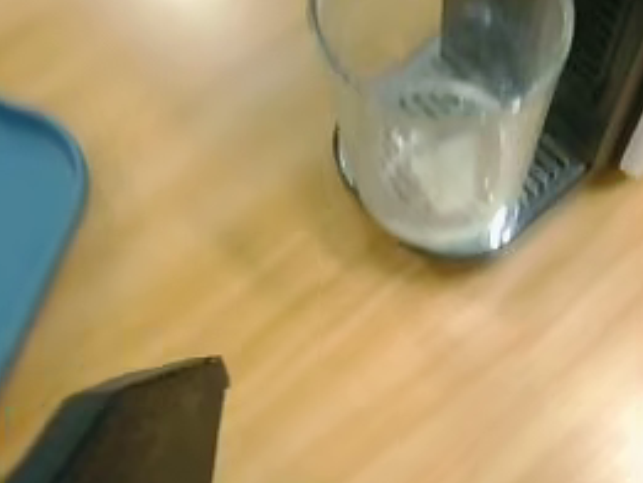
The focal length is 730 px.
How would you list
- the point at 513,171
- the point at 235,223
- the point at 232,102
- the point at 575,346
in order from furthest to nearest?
1. the point at 232,102
2. the point at 235,223
3. the point at 575,346
4. the point at 513,171

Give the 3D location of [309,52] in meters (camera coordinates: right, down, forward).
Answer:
(-0.003, -0.078, 0.347)

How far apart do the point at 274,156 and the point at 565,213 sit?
0.122m

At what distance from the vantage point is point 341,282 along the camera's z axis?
0.984 feet

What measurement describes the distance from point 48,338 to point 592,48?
0.221 m

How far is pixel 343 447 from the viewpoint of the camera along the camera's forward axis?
0.271 meters

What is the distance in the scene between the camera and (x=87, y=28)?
36.1cm

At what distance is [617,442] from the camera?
259 mm

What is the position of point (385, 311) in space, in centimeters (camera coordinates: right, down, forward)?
(2.4, 2.6, 29.3)

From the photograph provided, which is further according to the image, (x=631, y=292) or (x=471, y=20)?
(x=631, y=292)

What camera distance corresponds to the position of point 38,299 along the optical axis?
304 mm

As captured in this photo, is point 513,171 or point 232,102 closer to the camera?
point 513,171

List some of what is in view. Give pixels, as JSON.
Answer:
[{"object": "glass", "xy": [442, 72]}]

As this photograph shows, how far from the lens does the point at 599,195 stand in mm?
305

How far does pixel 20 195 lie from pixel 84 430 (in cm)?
25.3

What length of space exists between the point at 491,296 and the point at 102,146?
0.166 m

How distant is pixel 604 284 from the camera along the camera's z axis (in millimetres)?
287

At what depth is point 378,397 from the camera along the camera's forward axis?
27.8 centimetres
